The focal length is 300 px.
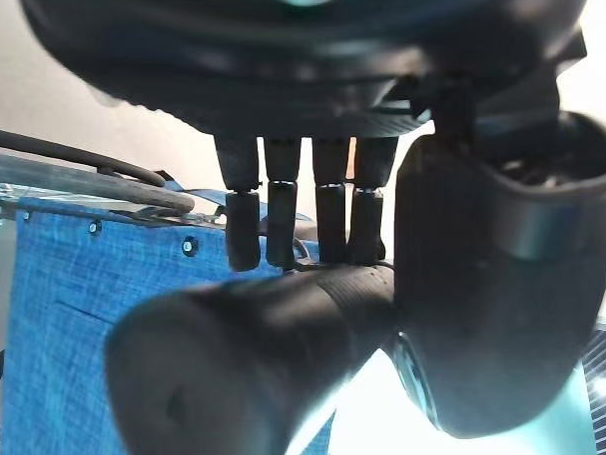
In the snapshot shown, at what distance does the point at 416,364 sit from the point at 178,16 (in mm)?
75

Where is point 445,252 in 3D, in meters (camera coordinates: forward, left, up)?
(0.053, -0.026, -0.005)

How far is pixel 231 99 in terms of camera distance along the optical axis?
2.41 inches

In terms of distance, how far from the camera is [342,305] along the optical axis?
6.2 cm

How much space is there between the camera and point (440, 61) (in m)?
0.048

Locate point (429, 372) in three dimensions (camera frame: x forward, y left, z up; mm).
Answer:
(61, -27, -30)

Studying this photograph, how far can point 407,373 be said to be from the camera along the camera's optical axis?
2.70 inches

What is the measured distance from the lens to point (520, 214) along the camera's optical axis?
1.69 inches

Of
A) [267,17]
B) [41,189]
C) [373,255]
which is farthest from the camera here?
[41,189]

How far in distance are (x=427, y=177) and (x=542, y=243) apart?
0.021 meters

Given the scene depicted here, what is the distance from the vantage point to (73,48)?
0.049 m

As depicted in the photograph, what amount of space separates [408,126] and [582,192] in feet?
0.143

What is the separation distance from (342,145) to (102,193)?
0.786ft

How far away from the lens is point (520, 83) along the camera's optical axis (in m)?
0.050

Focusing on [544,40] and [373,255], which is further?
[373,255]

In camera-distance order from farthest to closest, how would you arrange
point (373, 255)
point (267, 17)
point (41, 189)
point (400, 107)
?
point (41, 189) > point (373, 255) > point (400, 107) > point (267, 17)

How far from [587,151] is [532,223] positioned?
0.021m

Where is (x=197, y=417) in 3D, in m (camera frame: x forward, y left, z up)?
(0.041, 0.014, -0.026)

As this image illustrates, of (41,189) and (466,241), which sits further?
(41,189)

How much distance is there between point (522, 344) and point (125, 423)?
0.067 metres

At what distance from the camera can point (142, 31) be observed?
46 mm

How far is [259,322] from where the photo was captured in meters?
0.045

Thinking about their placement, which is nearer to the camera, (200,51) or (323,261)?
(200,51)
